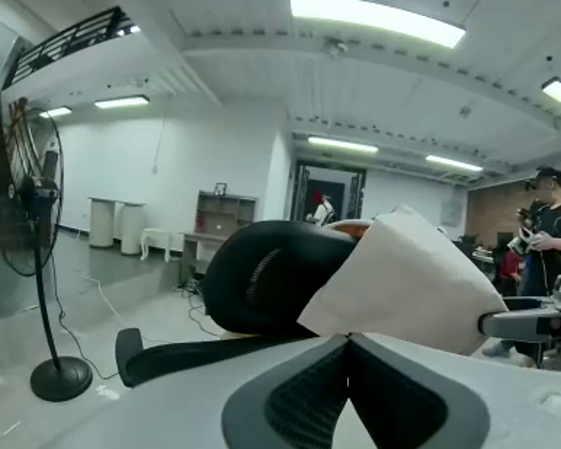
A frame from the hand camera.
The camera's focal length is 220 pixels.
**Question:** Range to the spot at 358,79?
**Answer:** 234.9 cm.

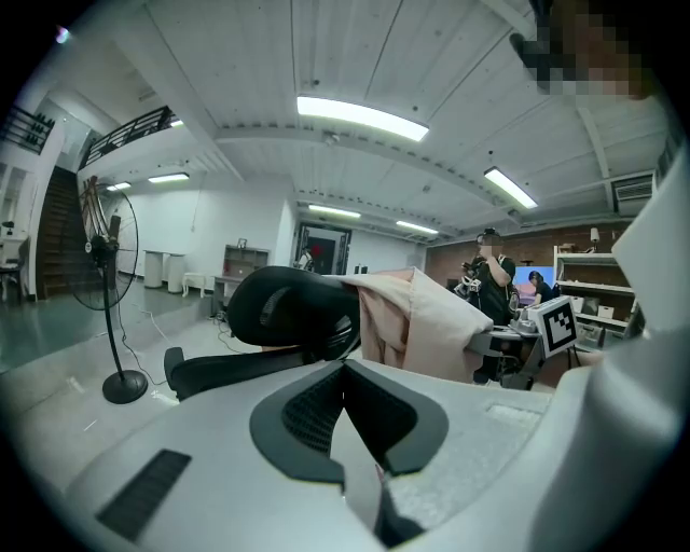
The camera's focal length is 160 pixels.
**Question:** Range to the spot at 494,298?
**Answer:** 115.0 cm.

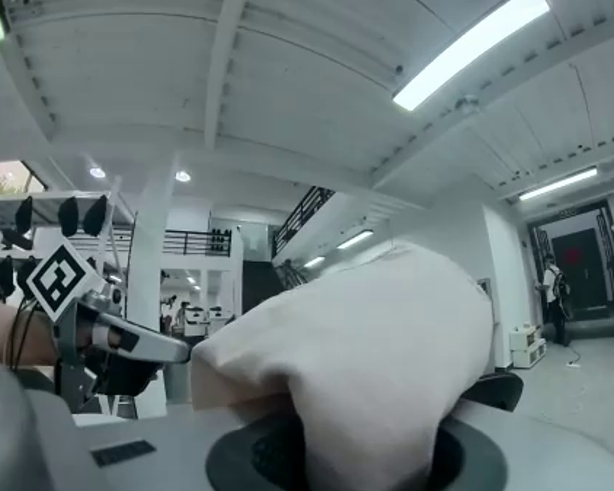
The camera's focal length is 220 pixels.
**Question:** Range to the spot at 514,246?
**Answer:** 271.1 cm.

